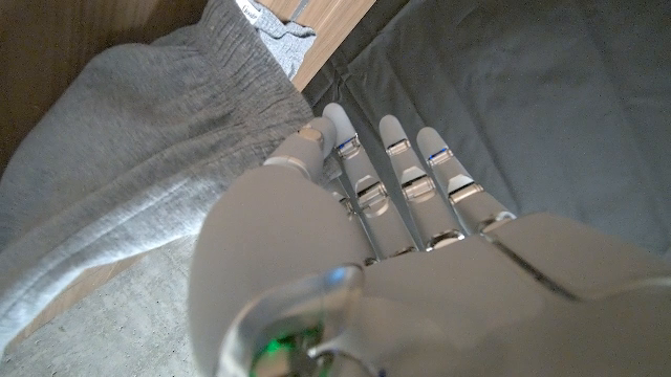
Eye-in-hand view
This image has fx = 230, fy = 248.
The distance separating the surface at (130, 358) and the surface at (359, 47) is roughly 108.2 cm.
The distance separating the surface at (588, 44) and the surface at (468, 18) is roughly 20.8 cm.
The distance separating the surface at (175, 24) and the surface at (148, 305) is roughly 97.3 cm.
Seen from the camera, the surface at (175, 24) lies at a depth of 18.6 cm.
The surface at (130, 358) sits deeper in the scene than the surface at (468, 18), by 28.4 cm.
The surface at (588, 44) sits 41.3 cm from the camera.
The distance between the camera and the surface at (359, 47) comes out to 54.3 cm.
Measured from the camera, the surface at (148, 305) is 83.4 cm away.
